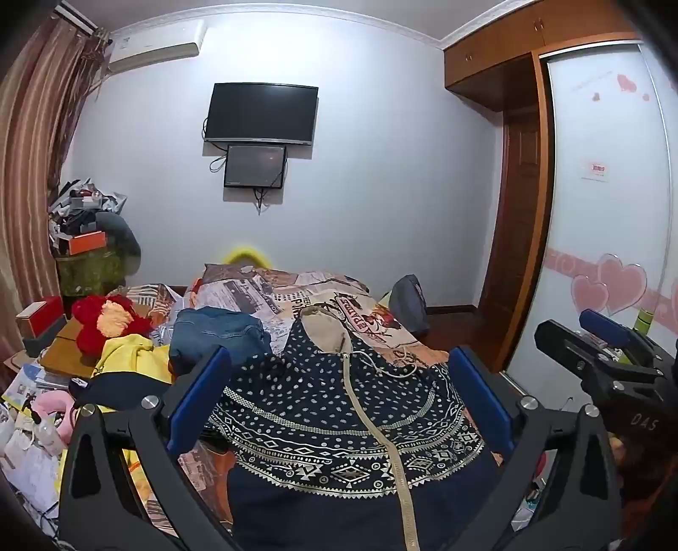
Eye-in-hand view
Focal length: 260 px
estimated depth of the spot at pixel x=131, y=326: 0.6 m.
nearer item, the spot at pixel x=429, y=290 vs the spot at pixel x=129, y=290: The spot at pixel x=129, y=290.
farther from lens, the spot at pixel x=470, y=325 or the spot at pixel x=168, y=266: The spot at pixel x=470, y=325.
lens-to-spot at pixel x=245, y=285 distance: 1.0 m.
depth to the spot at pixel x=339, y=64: 1.5 m.
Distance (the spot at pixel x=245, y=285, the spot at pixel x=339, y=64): 1.7 m.
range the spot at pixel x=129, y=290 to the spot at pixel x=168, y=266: 0.6 m.
